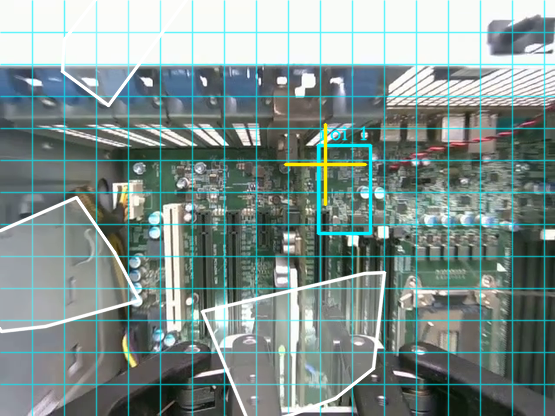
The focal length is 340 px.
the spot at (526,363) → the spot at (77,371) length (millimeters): 305
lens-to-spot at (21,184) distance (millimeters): 144
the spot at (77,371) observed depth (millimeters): 188
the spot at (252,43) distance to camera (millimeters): 86
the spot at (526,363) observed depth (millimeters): 252
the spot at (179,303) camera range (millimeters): 230
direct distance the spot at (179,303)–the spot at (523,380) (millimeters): 260
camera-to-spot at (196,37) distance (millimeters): 85
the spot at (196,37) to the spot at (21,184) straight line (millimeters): 112
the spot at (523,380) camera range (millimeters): 253
